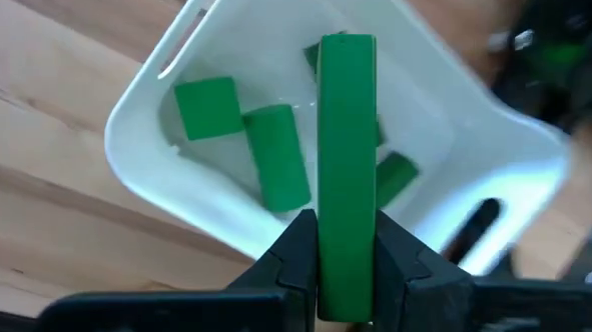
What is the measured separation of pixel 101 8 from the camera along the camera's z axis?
0.601 feet

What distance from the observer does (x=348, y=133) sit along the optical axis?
3.26 inches

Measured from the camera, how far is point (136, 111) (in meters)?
0.137

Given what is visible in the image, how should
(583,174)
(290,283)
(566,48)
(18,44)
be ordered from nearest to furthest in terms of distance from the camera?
(290,283), (18,44), (566,48), (583,174)

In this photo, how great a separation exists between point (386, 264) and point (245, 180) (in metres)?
0.165

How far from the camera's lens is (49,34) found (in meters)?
0.182

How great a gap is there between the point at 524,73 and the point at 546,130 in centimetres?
6.3

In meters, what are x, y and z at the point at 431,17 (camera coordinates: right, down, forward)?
(0.094, -0.104, 0.222)

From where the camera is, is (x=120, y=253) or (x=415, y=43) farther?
(x=120, y=253)

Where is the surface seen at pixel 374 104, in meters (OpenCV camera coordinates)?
(0.020, -0.016, 0.082)

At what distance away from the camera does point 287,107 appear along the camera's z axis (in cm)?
19.9

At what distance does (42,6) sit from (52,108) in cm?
5.5

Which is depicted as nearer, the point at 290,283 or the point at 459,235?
the point at 290,283

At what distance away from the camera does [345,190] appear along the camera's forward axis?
0.271ft

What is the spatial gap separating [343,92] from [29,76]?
195mm

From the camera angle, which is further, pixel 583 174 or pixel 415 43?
pixel 583 174

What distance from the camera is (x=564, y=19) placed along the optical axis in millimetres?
207

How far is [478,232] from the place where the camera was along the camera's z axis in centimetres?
21.1

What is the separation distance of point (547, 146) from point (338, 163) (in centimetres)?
17.0

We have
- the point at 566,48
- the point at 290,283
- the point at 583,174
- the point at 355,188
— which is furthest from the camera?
the point at 583,174

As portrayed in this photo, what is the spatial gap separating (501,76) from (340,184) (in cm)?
21.8

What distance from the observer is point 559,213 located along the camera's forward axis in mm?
294

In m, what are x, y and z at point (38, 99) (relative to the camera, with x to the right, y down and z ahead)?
(-0.149, -0.039, 0.190)
